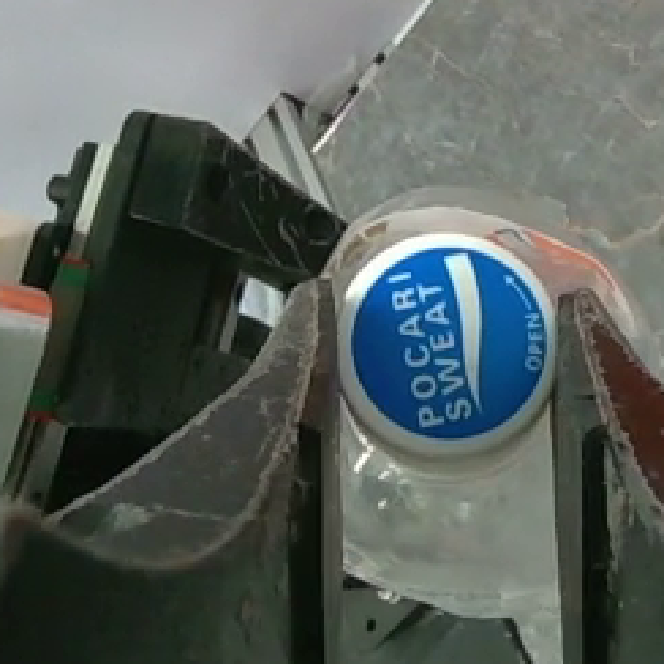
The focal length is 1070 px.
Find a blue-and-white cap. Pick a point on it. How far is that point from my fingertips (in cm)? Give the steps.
Where the fingertips would meet: pixel (456, 312), depth: about 14.9 cm
Blue-and-white cap: pixel (450, 317), depth: about 13.5 cm
Forward = object depth - fingertip depth = 13.5 - 14.9 = -1.4 cm
Right of the fingertips: about -0.1 cm
Down from the fingertips: about -0.1 cm
Straight-line distance = sqrt(forward^2 + right^2 + down^2) = sqrt((-1.4)^2 + (-0.1)^2 + (-0.1)^2) = 1.4 cm
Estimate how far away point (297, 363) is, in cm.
11.4
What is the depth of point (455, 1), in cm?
67.9
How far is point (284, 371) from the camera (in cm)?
11.2
